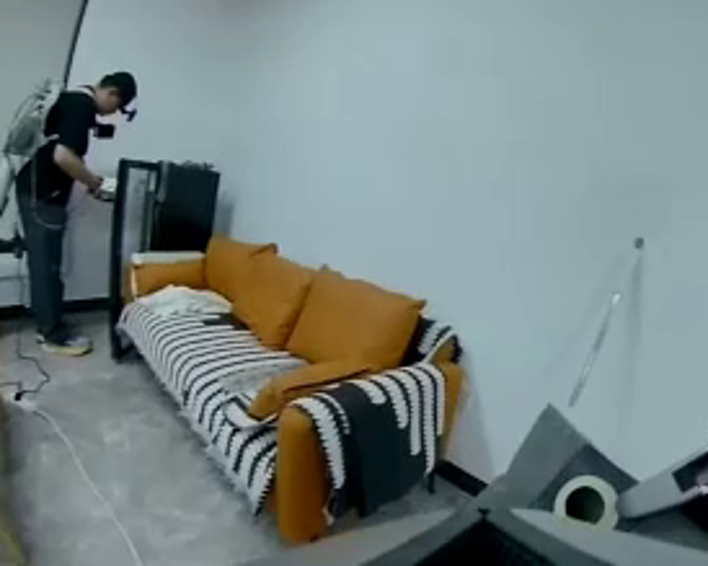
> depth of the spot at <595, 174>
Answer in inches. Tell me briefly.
The estimated depth of the spot at <595, 174> from the camera is 39.4 inches.
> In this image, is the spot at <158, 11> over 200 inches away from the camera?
Nope.
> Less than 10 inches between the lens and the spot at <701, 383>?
Nope.
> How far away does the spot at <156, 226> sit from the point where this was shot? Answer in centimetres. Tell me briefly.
In this image, the depth of the spot at <156, 226> is roughly 229.8 centimetres.
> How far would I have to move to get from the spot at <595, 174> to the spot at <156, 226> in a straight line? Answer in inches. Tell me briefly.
Between the spot at <595, 174> and the spot at <156, 226>, the distance is 88.8 inches.
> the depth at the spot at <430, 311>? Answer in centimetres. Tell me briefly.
The range from the camera to the spot at <430, 311> is 146.1 centimetres.
